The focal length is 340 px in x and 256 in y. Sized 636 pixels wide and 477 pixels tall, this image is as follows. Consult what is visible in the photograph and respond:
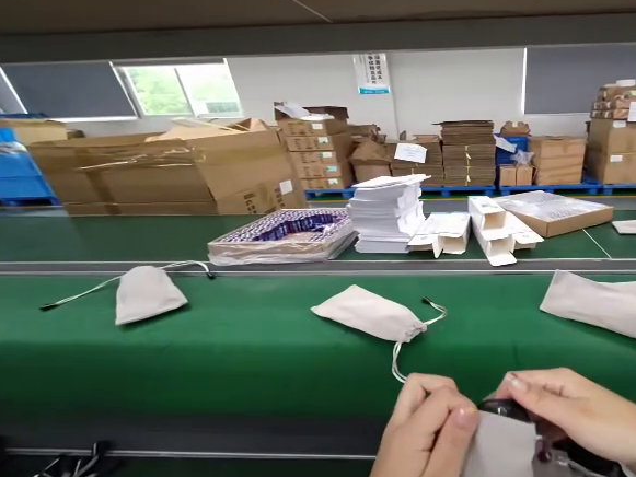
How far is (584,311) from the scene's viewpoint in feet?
1.199

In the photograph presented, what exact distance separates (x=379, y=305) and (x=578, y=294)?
0.268 m

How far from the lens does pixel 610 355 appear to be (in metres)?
0.322

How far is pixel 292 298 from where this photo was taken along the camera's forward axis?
614mm

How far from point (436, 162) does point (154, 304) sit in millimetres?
2984

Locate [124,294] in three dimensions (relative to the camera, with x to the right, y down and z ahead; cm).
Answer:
(-28.4, 11.4, 73.9)

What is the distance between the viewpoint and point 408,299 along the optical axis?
53.2 centimetres

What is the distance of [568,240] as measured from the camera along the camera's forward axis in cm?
58.7

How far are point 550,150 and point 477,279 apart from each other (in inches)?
113.80

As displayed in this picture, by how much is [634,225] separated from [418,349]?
1.983ft

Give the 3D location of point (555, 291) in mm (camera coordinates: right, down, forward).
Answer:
(313, 106, 405)

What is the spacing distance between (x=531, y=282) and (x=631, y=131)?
3.220 m

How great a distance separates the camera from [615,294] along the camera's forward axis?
347 mm

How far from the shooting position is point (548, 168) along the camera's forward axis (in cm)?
261.6

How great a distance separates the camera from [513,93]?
3391 mm

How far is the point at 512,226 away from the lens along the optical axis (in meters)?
0.597

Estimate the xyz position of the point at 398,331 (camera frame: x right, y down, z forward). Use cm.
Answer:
(9.5, 15.2, 43.1)
